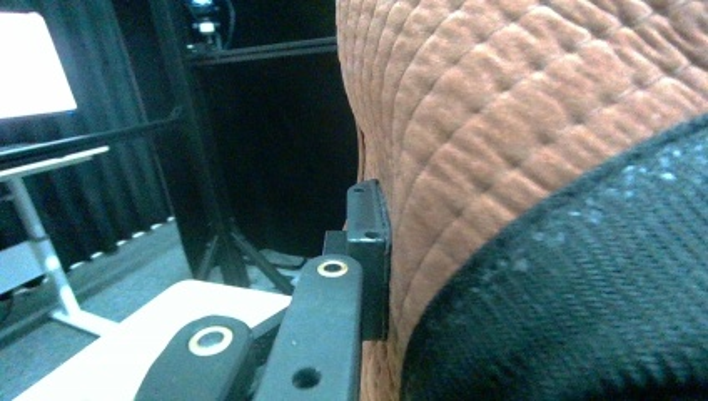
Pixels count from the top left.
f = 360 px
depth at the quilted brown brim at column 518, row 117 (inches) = 2.5
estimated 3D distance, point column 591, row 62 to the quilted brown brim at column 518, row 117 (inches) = 0.6
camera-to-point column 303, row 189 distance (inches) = 56.7
